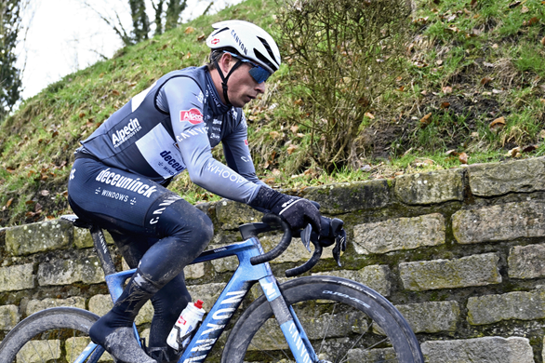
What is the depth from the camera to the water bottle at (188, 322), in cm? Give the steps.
Edges: (202, 300), (172, 348)
Actual span parallel to the image plane ~ 25.8 cm
Span in pixels = sqrt((202 - 172)**2 + (348 - 300)**2) = 57 px
Focal length ~ 640 px
Depth = focal length * actual span / span in pixels = 640 * 25.8 / 57 = 289.7 cm
